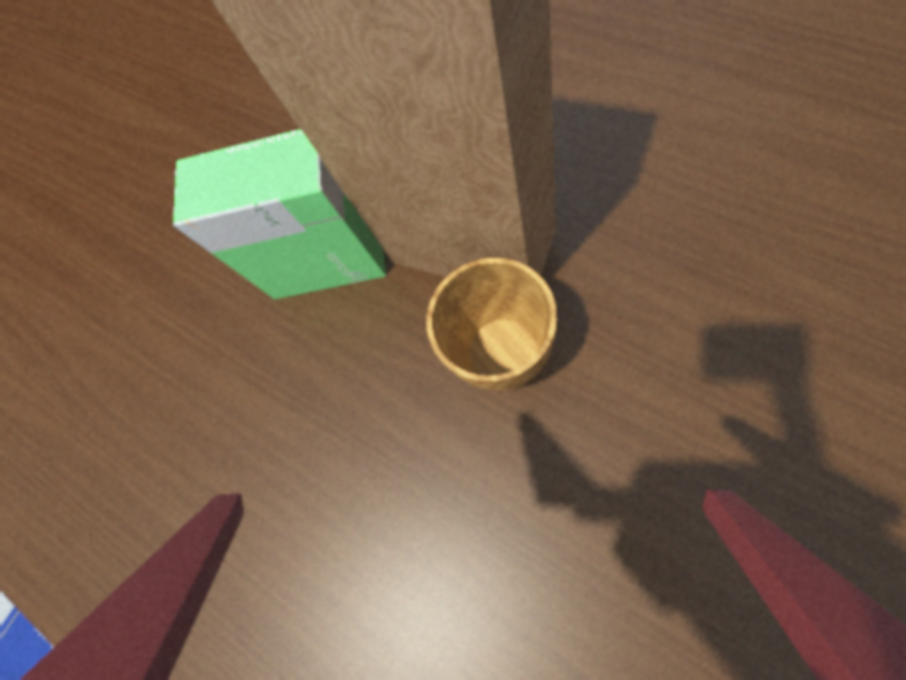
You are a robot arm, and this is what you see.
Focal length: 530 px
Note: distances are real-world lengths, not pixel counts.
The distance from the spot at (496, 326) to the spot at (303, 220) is 113 millimetres.
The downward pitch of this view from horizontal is 69 deg.
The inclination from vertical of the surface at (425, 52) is 0 deg.
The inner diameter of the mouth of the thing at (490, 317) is 53 millimetres.
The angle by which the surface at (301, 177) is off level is 0 deg.
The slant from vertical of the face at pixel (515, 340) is 90 deg.
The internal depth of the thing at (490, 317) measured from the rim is 55 millimetres.
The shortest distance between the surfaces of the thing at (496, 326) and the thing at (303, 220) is 59 millimetres.
